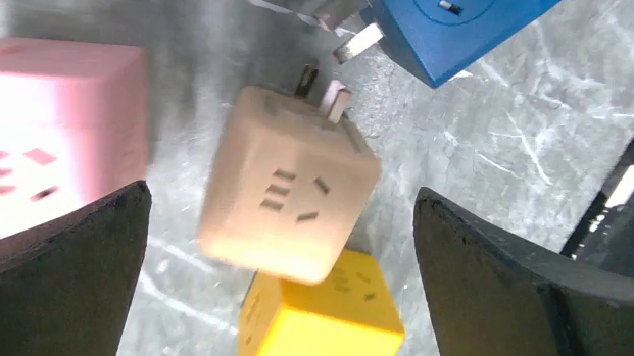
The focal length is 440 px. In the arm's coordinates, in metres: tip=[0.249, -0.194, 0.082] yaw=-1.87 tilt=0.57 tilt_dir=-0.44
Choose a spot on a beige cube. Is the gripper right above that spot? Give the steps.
Beige cube: pixel (296, 163)
Going straight down, the gripper lands at: (281, 183)
Gap right in the picture ≈ 0.006 m
Gap up in the picture ≈ 0.008 m
Picture right, in the arm's axes = (cos(yaw), sin(yaw)) = (cos(-1.87), sin(-1.87)) = (-0.295, -0.956)
Picture up, in the arm's axes = (-sin(yaw), cos(yaw)) = (0.956, -0.295)
Move = gap right × picture right + gap up × picture up = 0.006 × (-0.295, -0.956) + 0.008 × (0.956, -0.295) = (0.006, -0.008) m
New position = tip + move = (0.249, -0.194) + (0.006, -0.008) = (0.255, -0.202) m
Length of the move = √(0.006² + (-0.008)²) = 0.010 m
Lined up (within 0.02 m)? 0.010 < 0.02, so yes
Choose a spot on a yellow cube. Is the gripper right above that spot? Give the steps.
Yellow cube: pixel (321, 332)
Going straight down, the gripper lands at: (281, 183)
Gap right in the picture ≈ 0.017 m
Gap up in the picture ≈ -0.069 m
Picture right, in the arm's axes = (cos(yaw), sin(yaw)) = (cos(-1.87), sin(-1.87)) = (-0.295, -0.956)
Picture up, in the arm's axes = (-sin(yaw), cos(yaw)) = (0.956, -0.295)
Move = gap right × picture right + gap up × picture up = 0.017 × (-0.295, -0.956) + (-0.069) × (0.956, -0.295) = (-0.071, 0.004) m
New position = tip + move = (0.249, -0.194) + (-0.071, 0.004) = (0.178, -0.190) m
Length of the move = √((-0.071)² + 0.004²) = 0.071 m
Lined up (within 0.02 m)? 0.071 ≥ 0.02, so no
